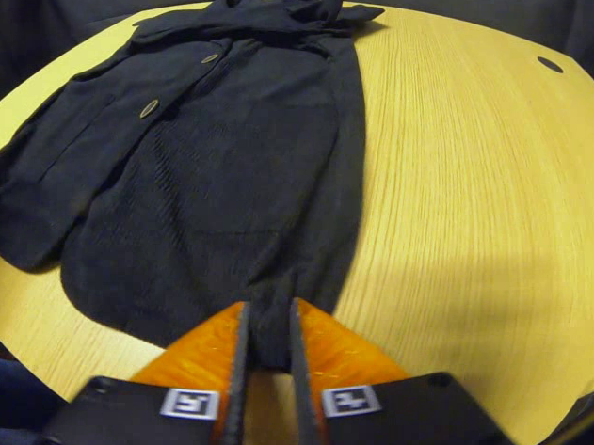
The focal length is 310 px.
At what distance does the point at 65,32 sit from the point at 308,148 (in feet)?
2.83

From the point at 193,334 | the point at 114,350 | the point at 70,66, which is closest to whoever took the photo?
the point at 193,334

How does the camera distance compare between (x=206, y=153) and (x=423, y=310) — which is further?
(x=206, y=153)

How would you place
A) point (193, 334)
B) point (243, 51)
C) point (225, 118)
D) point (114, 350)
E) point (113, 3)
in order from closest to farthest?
point (193, 334) < point (114, 350) < point (225, 118) < point (243, 51) < point (113, 3)

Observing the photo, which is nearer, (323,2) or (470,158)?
(470,158)

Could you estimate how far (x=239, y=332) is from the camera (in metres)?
0.12

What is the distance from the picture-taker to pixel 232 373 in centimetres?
8.8

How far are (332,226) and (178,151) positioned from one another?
140 mm

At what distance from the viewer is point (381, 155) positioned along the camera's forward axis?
0.780 feet

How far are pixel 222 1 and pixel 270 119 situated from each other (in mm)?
404

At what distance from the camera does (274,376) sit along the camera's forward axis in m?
0.14

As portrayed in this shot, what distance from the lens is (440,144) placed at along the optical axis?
0.25 meters

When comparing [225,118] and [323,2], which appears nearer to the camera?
[225,118]

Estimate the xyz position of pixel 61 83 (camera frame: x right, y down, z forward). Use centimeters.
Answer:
(-38.4, -26.1, 35.5)

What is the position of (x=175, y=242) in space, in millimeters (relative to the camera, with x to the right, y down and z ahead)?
(-78, 15, 189)

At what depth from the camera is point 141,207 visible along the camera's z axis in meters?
0.20

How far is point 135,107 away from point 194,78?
7.3 centimetres

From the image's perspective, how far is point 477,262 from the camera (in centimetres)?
18.5

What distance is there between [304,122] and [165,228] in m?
0.15

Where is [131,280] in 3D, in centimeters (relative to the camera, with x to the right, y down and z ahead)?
(-10.4, 4.4, 17.5)

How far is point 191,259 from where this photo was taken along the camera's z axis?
7.29 inches

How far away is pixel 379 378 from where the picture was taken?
0.281 feet

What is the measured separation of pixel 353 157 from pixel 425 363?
0.17 metres
